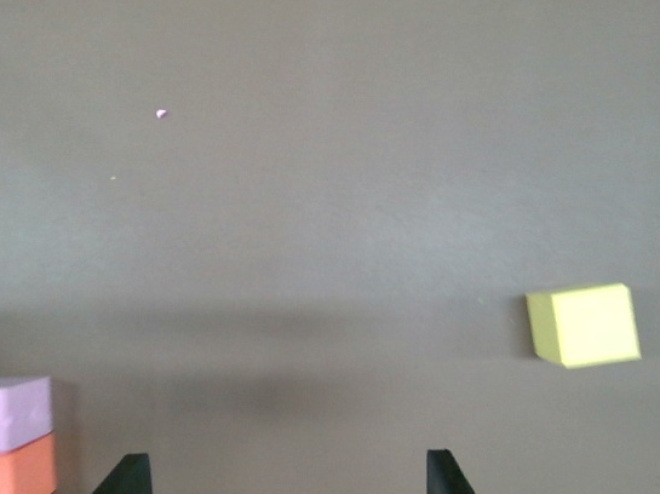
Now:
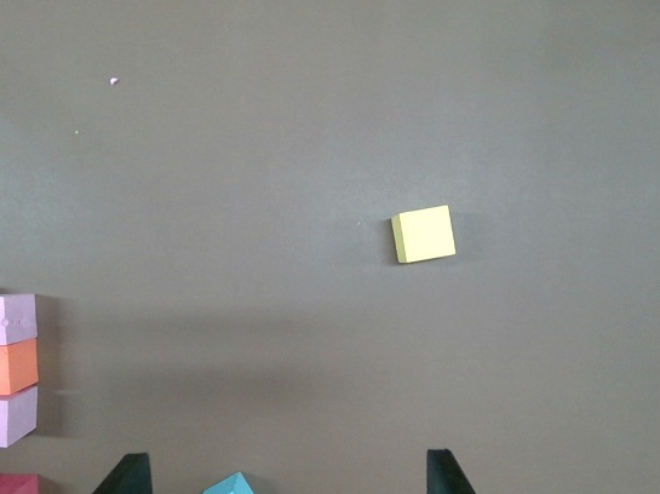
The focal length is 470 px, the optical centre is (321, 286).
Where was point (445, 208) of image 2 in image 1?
[621, 289]
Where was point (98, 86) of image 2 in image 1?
[142, 120]
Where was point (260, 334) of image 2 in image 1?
[340, 446]
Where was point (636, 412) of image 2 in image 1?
out of view
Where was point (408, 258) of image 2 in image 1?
[564, 359]
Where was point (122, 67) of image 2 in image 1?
[173, 95]
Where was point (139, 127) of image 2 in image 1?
[190, 170]
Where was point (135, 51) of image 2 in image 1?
[188, 74]
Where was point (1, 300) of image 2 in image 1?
[2, 392]
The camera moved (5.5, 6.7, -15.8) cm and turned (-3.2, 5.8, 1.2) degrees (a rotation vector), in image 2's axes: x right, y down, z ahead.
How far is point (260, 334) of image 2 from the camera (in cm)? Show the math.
Match in image 1: (340, 446)
Lens distortion: small
With the camera's turn undone = (340, 446) rotated by (3.2, -5.8, -1.2) degrees = (295, 417)
Parallax in y = 417 - 334 = 83 px
Pixels from centre = 417 - 286 = 131 px
Depth = (focal length * move down - pixels from centre * move ahead) / parallax = (470 * 6.7 - 131 * (-15.8)) / 83 = (3149 - (-2069.8)) / 83 = 5218.8 / 83 = 62.9 cm
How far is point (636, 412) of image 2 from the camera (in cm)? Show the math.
Match in image 1: out of view, so can't triangulate
Estimated depth ~ 62.6 cm
